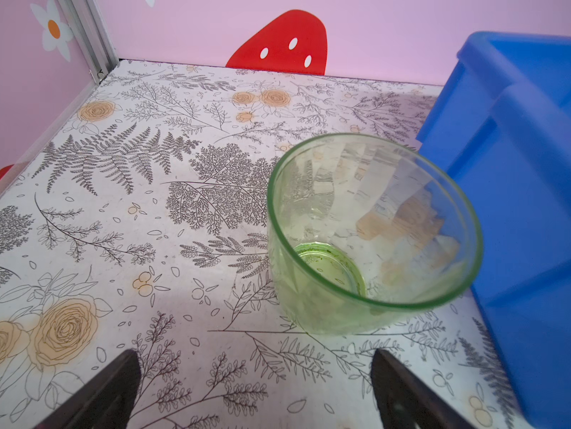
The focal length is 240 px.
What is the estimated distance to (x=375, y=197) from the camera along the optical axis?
14.4cm

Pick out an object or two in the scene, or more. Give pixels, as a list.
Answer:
- green tumbler [369, 238]

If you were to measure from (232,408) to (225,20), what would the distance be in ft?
1.40

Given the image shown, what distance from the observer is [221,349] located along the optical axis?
0.470 feet

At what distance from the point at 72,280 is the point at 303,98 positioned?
30.3 cm

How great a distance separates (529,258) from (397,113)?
22.1 cm

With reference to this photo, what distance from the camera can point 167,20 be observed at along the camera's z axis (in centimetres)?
34.3

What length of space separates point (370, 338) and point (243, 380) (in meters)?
0.08

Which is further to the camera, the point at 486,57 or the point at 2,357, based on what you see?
the point at 486,57

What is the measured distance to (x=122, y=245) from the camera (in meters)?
0.17

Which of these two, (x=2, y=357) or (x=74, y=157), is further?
(x=74, y=157)

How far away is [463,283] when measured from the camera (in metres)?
0.09

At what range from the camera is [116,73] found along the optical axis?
1.034 ft

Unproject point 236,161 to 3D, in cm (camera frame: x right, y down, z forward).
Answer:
(-5.1, -5.0, 24.2)

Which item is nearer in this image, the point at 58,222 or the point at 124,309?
the point at 124,309

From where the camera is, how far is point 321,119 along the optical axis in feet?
0.98

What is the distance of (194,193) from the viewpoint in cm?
21.1

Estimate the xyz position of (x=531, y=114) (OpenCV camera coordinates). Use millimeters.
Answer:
(126, -48, 144)
